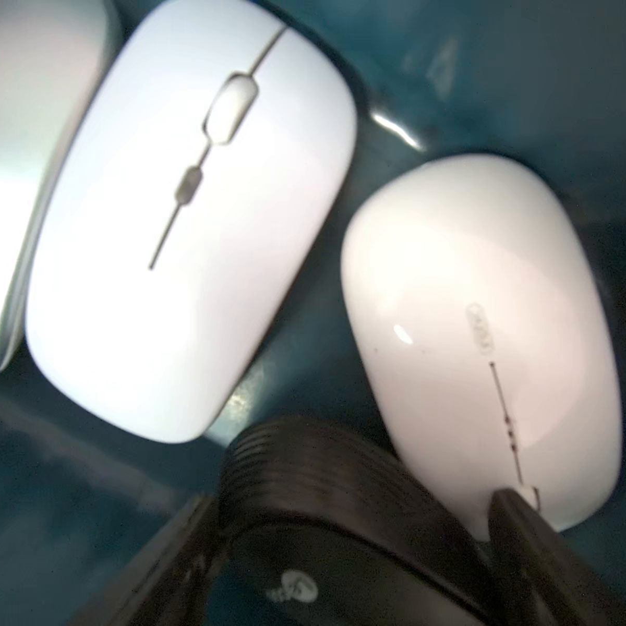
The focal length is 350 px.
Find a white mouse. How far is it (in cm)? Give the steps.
Location: (470, 294)
Endpoints: (372, 387), (602, 310)
Size in the image = sqrt((602 - 372)^2 + (387 - 310)^2) = 243 px
True size ≈ 5.6 cm
Depth = focal length * true size / size in the image = 350 * 5.6 / 243 = 8.1 cm
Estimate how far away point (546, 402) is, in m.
0.081
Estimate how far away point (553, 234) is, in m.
0.079
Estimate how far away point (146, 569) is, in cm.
6.7
